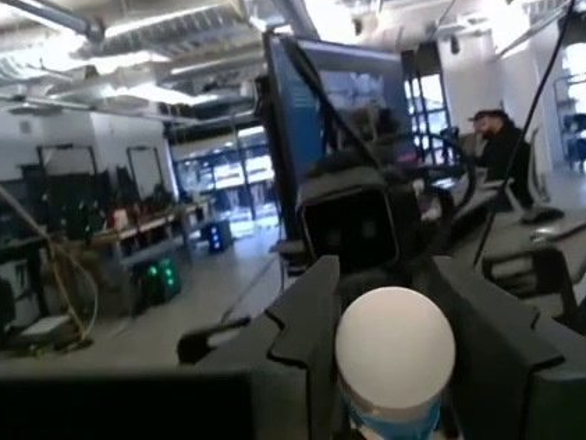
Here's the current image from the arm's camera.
Are my fingertips within 5cm of the white cap? (yes/no)
Answer:
Yes
